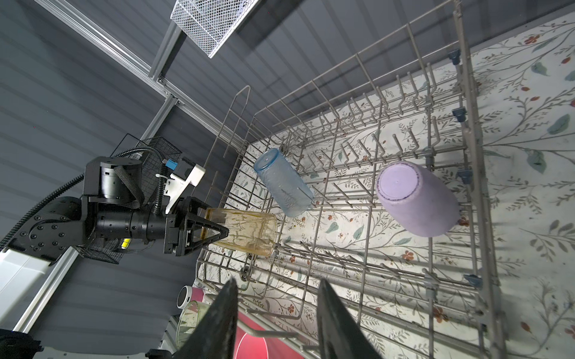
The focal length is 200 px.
Which side of the lavender cup at (420, 202) do I put my fingers on to slide it farther from the gripper, right or left, in the camera view?
Answer:
left
If someone wants the gripper to back off from the lavender cup at (420, 202), which way, right or left, should they move it in the camera's view?
Answer:
left
